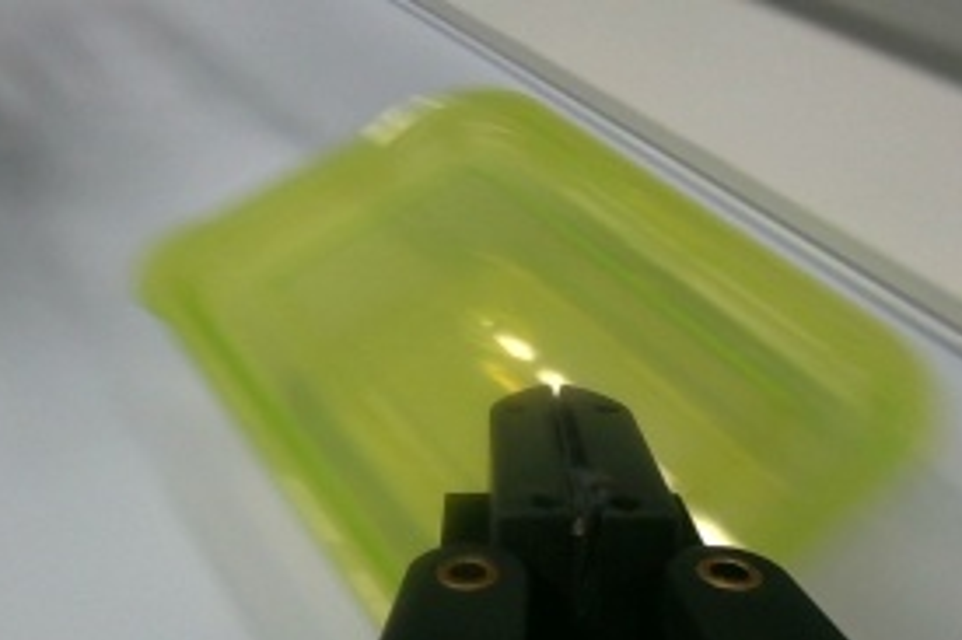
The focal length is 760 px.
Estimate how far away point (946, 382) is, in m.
0.197
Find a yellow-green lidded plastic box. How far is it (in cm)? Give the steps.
Pixel: (526, 330)
Edge pixels: (308, 523), (726, 224)
Size in pixels = √((726 - 308)² + (523 - 224)²) = 514 px
Real size ≈ 15.5 cm
Depth = focal length · real size / size in pixels = 760 · 15.5 / 514 = 22.9 cm
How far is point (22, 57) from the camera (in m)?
0.361
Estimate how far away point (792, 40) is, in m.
0.266
